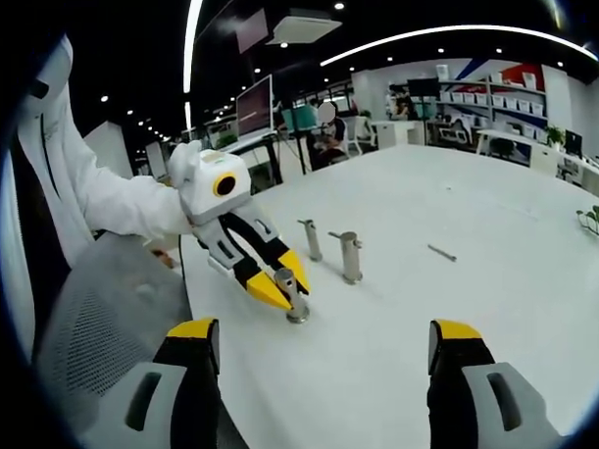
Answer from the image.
**Quick one: depth of the upright metal pin at pixel column 294, row 297? Give it in centimetres.**
20.2 cm

**Depth estimate for the surface at column 462, row 294, please. Give it in centimetres.**
17.9 cm

**What distance separates the loose cotter pin at pixel column 440, row 253 from the camera? Give it in centimetres.**
24.9 cm

**is the surface at column 349, row 124 behind the surface at column 447, row 83 depth-wise
Reply YES or NO.**
NO

**Could you tell me how far apart the loose cotter pin at pixel column 440, row 253 and the upright metal pin at pixel column 294, row 297 really are? Give it in centimetres.**
21.5 cm

